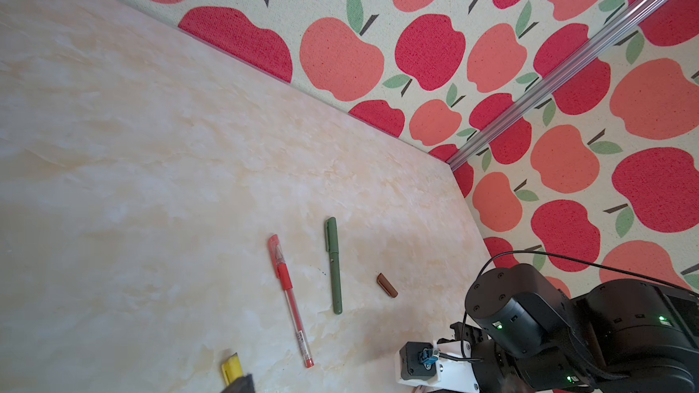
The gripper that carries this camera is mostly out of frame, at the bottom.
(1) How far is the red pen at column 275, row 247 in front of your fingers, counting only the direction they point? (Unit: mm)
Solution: 223mm.
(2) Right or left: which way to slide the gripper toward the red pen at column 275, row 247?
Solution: Left, judging by the image.
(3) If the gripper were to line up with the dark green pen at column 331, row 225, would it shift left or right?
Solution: For the dark green pen at column 331, row 225, it's left.
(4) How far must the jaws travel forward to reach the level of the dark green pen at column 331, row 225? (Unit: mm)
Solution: About 301mm, forward only.
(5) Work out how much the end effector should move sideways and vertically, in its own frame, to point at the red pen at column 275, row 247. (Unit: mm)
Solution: It's 125mm left and 72mm down in the gripper's frame.
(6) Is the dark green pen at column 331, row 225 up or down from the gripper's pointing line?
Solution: Move the gripper down.
